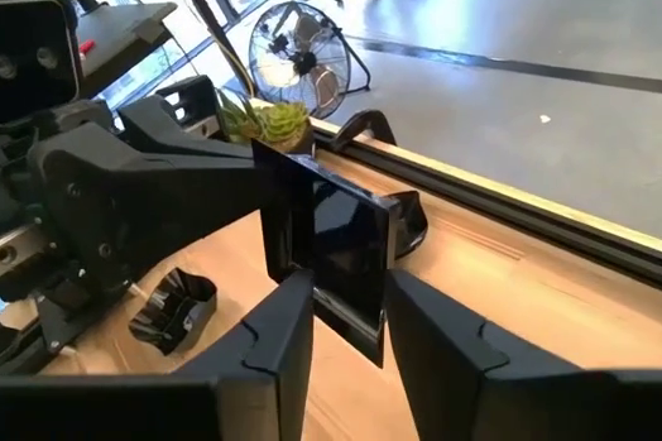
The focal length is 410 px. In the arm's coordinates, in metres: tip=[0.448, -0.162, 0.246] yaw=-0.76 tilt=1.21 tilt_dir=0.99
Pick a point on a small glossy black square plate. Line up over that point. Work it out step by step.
Small glossy black square plate: pixel (339, 244)
Where the gripper would land: (368, 302)
Gap right in the image: about -0.005 m
Gap up in the image: about 0.015 m
Image right, in the arm's axes = (cos(yaw), sin(yaw)) = (cos(-0.76), sin(-0.76)) = (0.725, -0.689)
Image up, in the arm's axes = (-sin(yaw), cos(yaw)) = (0.689, 0.725)
Move = gap right * image right + gap up * image up = -0.005 * (0.725, -0.689) + 0.015 * (0.689, 0.725) = (0.007, 0.014) m
New position = tip + move = (0.448, -0.162) + (0.007, 0.014) = (0.455, -0.148) m
Length of the move = sqrt(0.007^2 + 0.014^2) = 0.016 m
Lined up before the move (within 0.02 m)? 0.016 < 0.02, so yes
